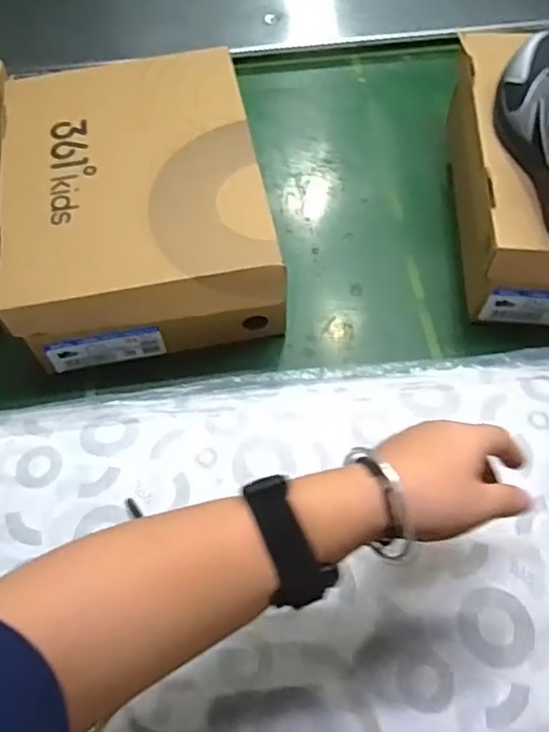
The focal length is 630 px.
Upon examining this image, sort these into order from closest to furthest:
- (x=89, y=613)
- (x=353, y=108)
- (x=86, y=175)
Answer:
(x=89, y=613), (x=86, y=175), (x=353, y=108)

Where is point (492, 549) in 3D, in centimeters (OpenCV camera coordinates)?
(15.3, 12.8, 45.9)

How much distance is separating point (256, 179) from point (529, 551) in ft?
1.214

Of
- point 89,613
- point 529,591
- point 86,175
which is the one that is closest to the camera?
point 89,613

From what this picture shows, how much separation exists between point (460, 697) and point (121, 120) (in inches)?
21.35

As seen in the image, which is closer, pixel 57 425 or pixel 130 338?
pixel 57 425

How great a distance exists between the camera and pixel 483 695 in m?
0.414

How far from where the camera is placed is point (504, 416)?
0.512 metres

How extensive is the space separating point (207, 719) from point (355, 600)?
4.75 inches

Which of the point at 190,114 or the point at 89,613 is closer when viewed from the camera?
the point at 89,613

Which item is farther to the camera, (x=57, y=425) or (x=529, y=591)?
(x=57, y=425)

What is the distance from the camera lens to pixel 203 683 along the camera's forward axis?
413 millimetres

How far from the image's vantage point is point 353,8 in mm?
803

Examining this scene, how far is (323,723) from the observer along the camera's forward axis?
16.00 inches

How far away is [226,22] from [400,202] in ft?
1.147

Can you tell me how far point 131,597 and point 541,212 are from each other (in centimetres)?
44.6

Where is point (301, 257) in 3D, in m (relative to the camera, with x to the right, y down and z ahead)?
(0.028, -0.116, 0.661)

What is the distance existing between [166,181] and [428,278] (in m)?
0.284

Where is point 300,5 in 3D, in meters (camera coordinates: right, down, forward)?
(0.034, -0.478, 0.813)

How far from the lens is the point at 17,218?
53.1cm

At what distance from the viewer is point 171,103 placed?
59.4cm

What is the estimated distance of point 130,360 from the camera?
0.592m

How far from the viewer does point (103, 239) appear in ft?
1.726
